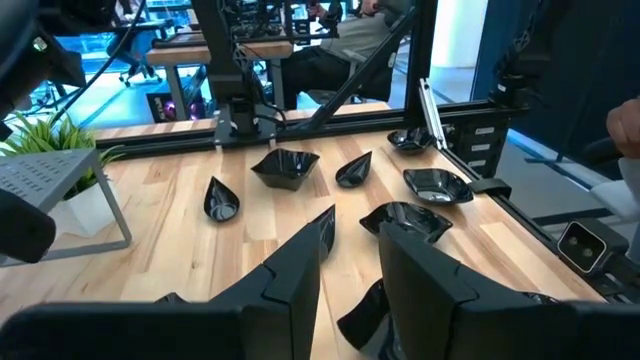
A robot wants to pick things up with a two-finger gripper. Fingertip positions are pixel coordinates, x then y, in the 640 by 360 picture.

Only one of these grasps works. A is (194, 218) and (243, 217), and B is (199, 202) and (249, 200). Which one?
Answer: B

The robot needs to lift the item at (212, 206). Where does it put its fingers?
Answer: [[201, 202], [247, 200]]

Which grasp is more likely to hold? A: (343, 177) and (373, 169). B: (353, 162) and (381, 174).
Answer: B

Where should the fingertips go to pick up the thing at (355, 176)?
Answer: [[339, 164], [377, 184]]

